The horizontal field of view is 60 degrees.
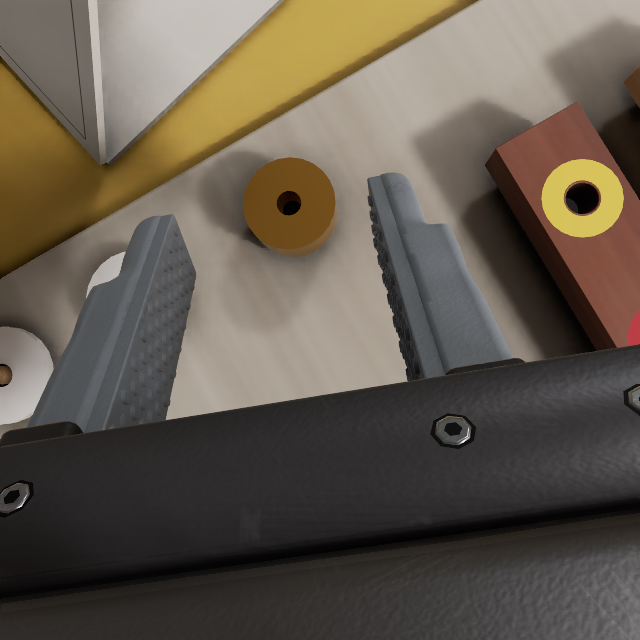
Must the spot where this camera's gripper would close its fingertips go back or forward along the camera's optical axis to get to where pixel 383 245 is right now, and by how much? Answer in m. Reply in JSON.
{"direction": "back", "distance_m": 0.027}

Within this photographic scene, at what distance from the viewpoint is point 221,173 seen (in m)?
0.226

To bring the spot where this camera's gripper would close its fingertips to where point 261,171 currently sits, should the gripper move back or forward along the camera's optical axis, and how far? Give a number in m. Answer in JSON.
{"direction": "forward", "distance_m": 0.054}

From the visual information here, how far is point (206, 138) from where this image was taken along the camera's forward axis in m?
0.237

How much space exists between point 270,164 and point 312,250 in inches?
1.39

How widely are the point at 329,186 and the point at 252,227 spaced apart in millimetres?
32

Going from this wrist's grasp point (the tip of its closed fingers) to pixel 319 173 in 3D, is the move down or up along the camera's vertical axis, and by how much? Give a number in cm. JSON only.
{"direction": "up", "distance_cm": 2.8}

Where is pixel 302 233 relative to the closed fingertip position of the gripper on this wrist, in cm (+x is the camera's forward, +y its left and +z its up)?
(5.2, -0.5, 0.7)

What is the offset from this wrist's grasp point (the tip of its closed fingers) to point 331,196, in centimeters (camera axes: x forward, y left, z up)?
(5.2, -1.6, 2.0)

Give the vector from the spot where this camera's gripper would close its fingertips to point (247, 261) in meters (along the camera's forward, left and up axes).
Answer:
(0.073, 0.018, -0.001)

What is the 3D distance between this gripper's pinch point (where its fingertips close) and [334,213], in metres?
0.057

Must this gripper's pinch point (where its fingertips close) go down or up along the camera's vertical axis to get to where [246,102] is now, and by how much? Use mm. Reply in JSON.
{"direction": "up", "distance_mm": 68}

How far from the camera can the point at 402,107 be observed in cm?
22.2

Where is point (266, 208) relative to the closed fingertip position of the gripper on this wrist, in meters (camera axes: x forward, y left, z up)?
(0.053, 0.008, 0.016)

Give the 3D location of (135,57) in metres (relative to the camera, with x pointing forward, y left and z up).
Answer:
(0.238, 0.079, 0.112)

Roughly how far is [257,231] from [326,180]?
1.23 inches

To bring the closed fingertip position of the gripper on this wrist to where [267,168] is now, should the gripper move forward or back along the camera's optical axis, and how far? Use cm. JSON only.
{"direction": "forward", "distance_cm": 5.4}

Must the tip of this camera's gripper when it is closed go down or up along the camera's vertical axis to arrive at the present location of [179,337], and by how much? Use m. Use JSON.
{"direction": "down", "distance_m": 0.029}

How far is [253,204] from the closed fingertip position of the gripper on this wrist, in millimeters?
58

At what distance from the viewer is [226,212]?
0.225 metres
